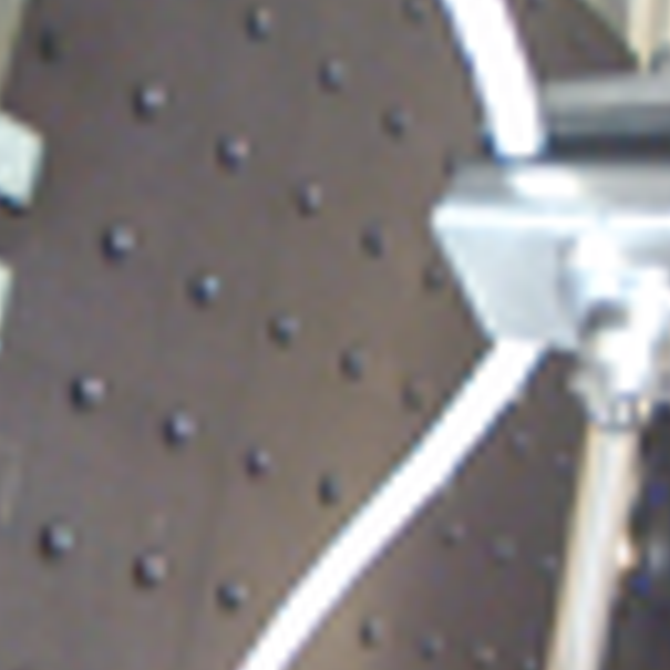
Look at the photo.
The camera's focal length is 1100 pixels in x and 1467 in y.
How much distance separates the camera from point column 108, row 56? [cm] 22.8
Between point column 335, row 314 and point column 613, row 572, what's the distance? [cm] 14.4
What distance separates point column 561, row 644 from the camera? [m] 0.354
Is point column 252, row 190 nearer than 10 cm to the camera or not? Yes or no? No.
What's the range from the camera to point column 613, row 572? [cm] 36.4
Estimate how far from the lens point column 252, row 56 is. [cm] 25.5
